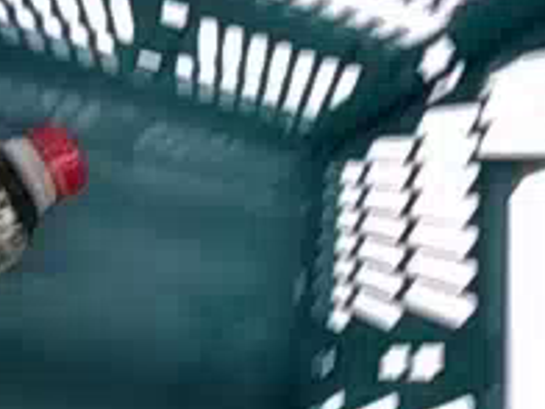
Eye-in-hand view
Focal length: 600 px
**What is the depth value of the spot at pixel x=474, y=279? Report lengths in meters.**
0.245 m

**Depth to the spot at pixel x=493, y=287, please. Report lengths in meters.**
0.236 m

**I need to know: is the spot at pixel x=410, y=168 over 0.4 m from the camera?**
No

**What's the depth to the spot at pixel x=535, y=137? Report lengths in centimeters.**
23.2 cm

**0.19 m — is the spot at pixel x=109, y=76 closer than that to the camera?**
No

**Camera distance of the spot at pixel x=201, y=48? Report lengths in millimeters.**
293 mm

